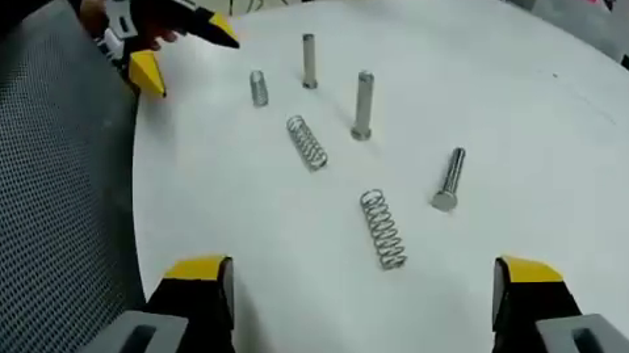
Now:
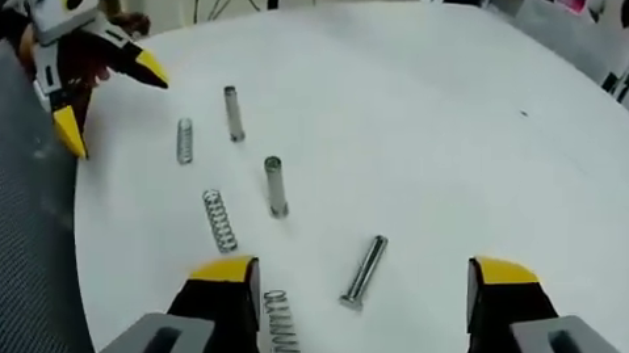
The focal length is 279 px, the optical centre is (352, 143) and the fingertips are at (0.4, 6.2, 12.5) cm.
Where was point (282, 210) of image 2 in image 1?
[366, 134]
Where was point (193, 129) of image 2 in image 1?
[265, 80]
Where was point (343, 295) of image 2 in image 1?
[438, 191]
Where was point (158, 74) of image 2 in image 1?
[231, 34]
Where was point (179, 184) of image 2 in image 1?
[254, 124]
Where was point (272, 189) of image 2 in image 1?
[361, 108]
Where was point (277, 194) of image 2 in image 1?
[364, 117]
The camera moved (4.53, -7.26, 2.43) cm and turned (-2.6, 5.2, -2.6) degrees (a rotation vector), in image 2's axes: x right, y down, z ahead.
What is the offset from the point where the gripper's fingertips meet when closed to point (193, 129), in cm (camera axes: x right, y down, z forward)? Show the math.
Same point in image 1: (265, 80)
Lens distortion: noticeable, but triangulation still works here
Without the rotation = (265, 80) rotated by (2.6, -5.2, 2.6) degrees = (239, 60)
Shift in y = 60 - 129 = -69 px
Pixels from centre = 60 - 143 = -83 px
Depth = (focal length * move down - pixels from centre * move ahead) / shift = (279 * (-7.26) - (-83) * 2.43) / (-69) = (-2025.54 - (-201.69)) / (-69) = -1823.85 / (-69) = 26.4 cm
Right of the camera ~ -17.0 cm
Down from the camera ~ -1.5 cm
From the fingertips = (right, down, depth) - fingertips = (-17.0, -1.5, 26.4) - (0.4, 6.2, 12.5) = (-17.4, -7.7, 13.9) cm
Between the fingers? no
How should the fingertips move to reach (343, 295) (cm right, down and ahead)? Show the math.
Same point in image 1: (438, 191)
Lens distortion: too large to triangulate
Estimated depth ~ 17.0 cm
Right of the camera ~ -0.7 cm
Down from the camera ~ 10.5 cm
From the fingertips = (right, down, depth) - fingertips = (-0.7, 10.5, 17.0) - (0.4, 6.2, 12.5) = (-1.1, 4.3, 4.5) cm
Between the fingers? no
